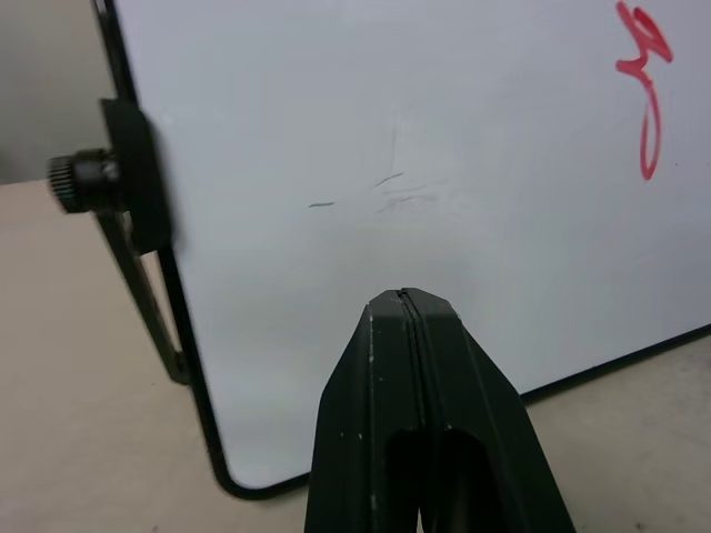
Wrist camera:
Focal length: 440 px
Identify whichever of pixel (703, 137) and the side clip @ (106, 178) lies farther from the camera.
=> pixel (703, 137)
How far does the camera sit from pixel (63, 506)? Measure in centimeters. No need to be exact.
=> 15 centimeters
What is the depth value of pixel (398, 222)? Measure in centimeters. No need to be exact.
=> 13 centimeters
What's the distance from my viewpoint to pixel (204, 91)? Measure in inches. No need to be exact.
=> 4 inches
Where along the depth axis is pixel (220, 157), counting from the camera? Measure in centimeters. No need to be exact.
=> 11 centimeters
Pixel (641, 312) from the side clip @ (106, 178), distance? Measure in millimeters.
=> 191 millimeters
